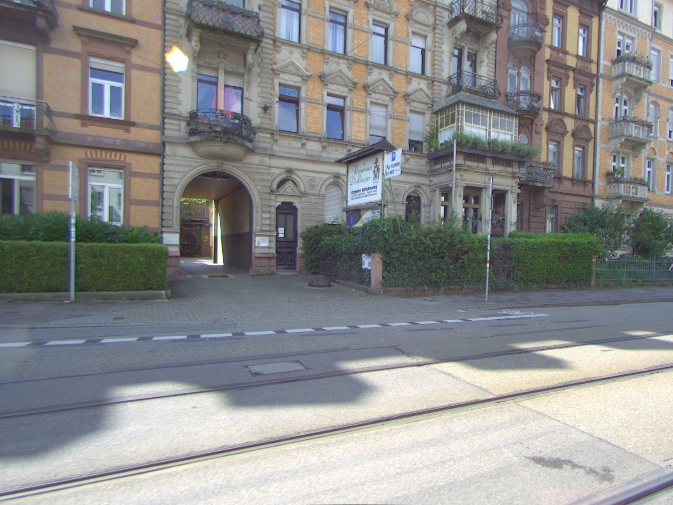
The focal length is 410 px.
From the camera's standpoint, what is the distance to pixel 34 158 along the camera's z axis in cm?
1430

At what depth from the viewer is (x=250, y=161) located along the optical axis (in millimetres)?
17013

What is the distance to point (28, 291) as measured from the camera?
9.65m

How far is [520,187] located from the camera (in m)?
22.9

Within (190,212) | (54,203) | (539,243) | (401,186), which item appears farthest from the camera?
(190,212)

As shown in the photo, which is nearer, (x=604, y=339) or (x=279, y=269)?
(x=604, y=339)

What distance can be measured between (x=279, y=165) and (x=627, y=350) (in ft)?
47.0

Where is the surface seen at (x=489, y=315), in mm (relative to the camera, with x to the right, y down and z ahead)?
(3486, 1382, 9261)

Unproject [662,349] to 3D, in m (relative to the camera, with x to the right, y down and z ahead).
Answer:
(5.13, 1.46, 6.26)

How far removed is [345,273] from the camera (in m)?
14.7

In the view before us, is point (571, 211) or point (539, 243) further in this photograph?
point (571, 211)

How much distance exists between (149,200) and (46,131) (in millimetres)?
3608

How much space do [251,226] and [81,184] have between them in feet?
19.7

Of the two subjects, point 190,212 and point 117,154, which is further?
point 190,212

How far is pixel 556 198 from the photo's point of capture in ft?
81.9

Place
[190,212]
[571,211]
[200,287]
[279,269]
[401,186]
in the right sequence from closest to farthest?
1. [200,287]
2. [279,269]
3. [401,186]
4. [571,211]
5. [190,212]

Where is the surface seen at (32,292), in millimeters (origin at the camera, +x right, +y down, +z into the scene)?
(-6821, 868, 9660)

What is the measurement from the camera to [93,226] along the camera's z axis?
13669 millimetres

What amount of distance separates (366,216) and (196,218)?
34684mm

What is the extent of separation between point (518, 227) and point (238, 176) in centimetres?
1624

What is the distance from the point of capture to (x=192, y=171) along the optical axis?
16.3 m

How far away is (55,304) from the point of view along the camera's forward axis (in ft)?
30.0

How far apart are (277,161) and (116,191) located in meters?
6.12
